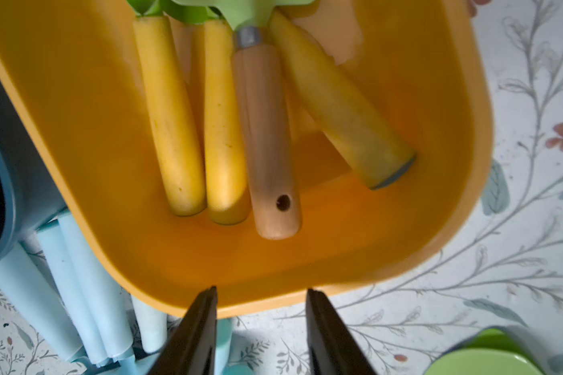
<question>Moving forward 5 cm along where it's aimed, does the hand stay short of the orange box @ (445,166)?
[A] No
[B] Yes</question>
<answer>A</answer>
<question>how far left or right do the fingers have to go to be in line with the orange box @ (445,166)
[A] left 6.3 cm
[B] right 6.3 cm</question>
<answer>B</answer>
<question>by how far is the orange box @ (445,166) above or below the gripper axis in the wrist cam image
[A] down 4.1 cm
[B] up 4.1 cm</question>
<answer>B</answer>
